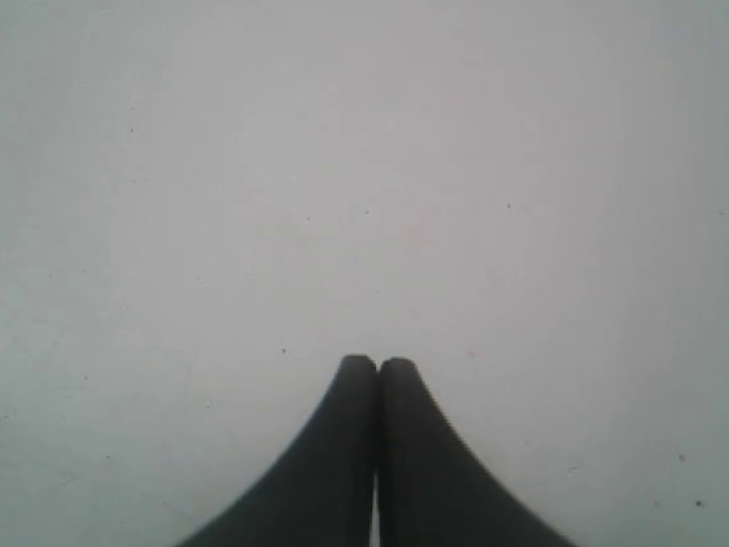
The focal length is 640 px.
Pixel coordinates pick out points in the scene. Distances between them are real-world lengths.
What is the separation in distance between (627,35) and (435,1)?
0.112 m

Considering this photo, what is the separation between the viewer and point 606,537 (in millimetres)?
277

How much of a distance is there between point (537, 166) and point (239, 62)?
6.71 inches

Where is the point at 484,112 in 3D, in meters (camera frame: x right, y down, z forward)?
(0.065, -0.088, 0.341)

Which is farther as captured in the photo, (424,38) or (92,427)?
(424,38)

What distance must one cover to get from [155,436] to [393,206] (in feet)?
0.501

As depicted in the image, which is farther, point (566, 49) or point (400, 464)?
point (566, 49)

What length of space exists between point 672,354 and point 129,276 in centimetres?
25.9

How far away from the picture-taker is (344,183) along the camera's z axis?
1.068 ft

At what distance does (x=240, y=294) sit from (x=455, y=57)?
177 millimetres

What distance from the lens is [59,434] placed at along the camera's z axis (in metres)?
0.283

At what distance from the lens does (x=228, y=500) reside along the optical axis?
277mm

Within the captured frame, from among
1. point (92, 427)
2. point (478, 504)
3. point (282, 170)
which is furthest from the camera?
point (282, 170)

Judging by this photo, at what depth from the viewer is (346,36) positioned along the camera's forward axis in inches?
13.95

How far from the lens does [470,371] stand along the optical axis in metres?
0.297

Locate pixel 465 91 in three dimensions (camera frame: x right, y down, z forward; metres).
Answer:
(0.055, -0.100, 0.345)

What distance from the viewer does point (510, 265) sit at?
314mm

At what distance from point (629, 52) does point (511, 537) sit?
0.354 meters

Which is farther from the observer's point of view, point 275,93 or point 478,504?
point 275,93

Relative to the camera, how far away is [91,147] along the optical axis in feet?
1.075

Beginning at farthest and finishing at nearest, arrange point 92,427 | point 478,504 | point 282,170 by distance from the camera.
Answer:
1. point 282,170
2. point 92,427
3. point 478,504

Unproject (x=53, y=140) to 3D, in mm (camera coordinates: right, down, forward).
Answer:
(-158, -68, 328)

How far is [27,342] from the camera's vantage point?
29.5 centimetres
